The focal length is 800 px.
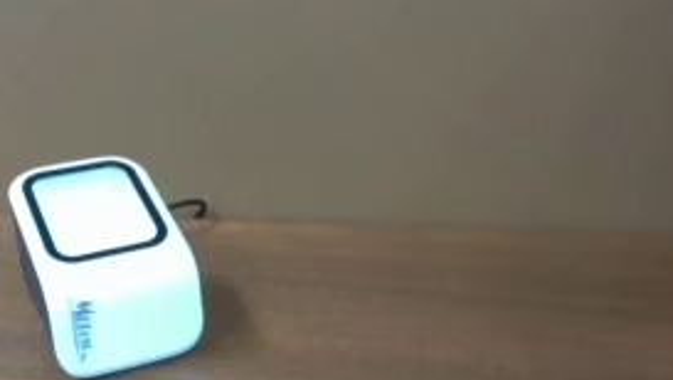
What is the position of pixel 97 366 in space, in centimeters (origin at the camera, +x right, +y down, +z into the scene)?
(-13.3, 9.8, 42.7)

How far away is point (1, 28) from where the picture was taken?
0.578 meters

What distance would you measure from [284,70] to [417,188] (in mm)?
136

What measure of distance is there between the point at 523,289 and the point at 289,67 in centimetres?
22.3

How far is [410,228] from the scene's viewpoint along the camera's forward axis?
635 mm

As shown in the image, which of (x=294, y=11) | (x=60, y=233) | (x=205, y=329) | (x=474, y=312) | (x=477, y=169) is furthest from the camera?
(x=477, y=169)

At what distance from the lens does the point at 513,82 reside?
23.54 inches

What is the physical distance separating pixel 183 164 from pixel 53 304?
9.13 inches

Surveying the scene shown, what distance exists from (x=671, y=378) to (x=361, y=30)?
0.294 metres

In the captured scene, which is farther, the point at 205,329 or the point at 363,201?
the point at 363,201

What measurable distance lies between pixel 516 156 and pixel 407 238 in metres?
0.097

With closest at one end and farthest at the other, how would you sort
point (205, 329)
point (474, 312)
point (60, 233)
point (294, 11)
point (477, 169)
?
point (60, 233), point (205, 329), point (474, 312), point (294, 11), point (477, 169)

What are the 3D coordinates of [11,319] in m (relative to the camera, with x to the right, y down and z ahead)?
(-0.208, 0.083, 0.482)

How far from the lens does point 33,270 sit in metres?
0.427

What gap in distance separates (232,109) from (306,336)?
201 millimetres

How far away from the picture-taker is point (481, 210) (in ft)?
2.090

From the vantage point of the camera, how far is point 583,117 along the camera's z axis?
1.994 ft

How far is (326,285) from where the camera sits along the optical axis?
545 mm

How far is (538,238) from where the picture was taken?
0.624m

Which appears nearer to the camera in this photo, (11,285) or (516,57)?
(11,285)

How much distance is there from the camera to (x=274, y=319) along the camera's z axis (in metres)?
0.501

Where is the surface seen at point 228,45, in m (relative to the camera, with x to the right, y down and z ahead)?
(-0.080, -0.105, 0.586)

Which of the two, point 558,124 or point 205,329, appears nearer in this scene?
point 205,329
